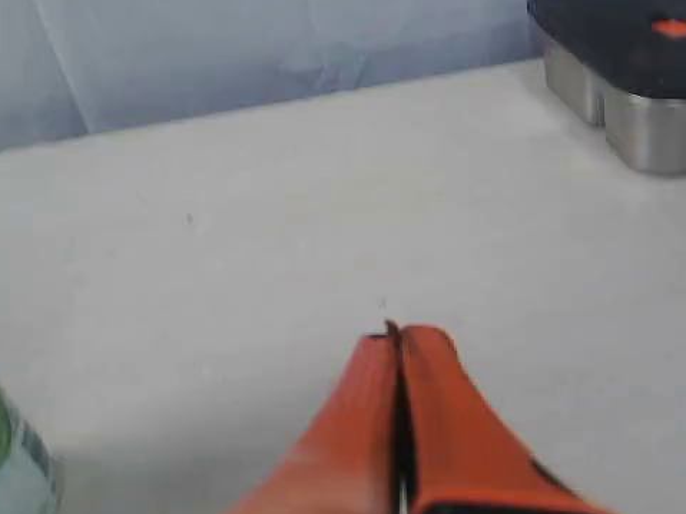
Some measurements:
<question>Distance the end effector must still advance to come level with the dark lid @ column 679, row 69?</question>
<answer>Approx. 37.5 centimeters.</answer>
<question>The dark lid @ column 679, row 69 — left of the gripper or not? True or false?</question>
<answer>False</answer>
